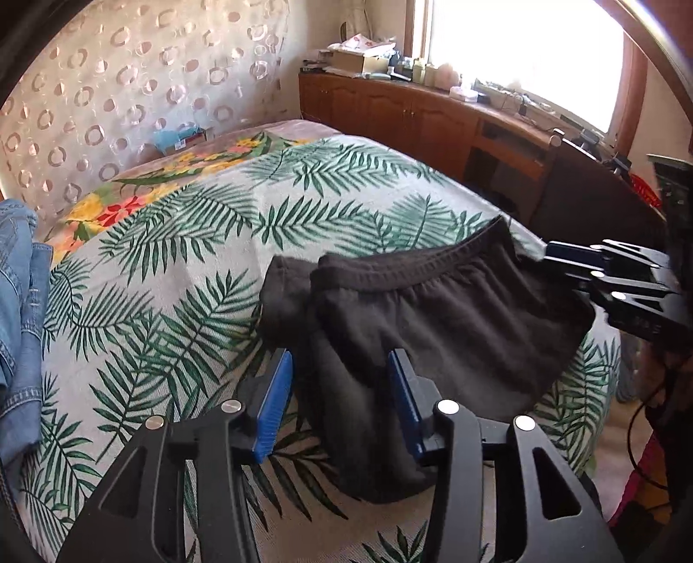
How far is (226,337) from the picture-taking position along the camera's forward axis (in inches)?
6.17

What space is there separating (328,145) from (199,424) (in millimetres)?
380

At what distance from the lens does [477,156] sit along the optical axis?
106.7 cm

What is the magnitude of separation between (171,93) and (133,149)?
0.452 metres

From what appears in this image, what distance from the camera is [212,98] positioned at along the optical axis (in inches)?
52.00

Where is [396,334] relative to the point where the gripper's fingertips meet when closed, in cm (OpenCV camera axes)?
(3.0, -1.2, 0.7)

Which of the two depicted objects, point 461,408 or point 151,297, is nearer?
point 461,408

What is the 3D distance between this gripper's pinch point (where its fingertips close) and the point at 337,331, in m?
0.015

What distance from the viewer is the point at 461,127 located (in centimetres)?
98.5

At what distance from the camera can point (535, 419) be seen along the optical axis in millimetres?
122

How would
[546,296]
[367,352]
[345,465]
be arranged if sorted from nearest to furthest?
[345,465] → [367,352] → [546,296]

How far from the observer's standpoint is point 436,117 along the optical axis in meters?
1.050

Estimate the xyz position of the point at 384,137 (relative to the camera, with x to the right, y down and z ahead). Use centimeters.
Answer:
(25.7, -89.8, 136.2)

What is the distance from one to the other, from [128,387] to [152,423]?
4.22 inches

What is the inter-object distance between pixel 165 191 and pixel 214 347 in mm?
934

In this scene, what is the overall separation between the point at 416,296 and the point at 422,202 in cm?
14.5

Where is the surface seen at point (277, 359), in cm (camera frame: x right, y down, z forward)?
(-2.5, 2.7, 10.3)

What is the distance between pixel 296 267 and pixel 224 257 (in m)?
0.076

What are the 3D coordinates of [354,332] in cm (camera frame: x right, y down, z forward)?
(0.7, 2.0, 12.9)

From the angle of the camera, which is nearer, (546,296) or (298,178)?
(546,296)

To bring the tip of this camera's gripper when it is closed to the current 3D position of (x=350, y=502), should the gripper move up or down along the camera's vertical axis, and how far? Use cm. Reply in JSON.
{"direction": "down", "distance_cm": 6.8}

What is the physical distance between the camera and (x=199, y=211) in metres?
0.245

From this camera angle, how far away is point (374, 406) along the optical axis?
114mm

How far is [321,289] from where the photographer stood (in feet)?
0.468

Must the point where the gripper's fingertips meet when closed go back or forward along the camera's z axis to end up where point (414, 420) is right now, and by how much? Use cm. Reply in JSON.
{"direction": "back", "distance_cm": 5.9}

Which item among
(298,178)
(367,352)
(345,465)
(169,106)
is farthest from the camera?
(169,106)

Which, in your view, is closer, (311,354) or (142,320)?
(311,354)
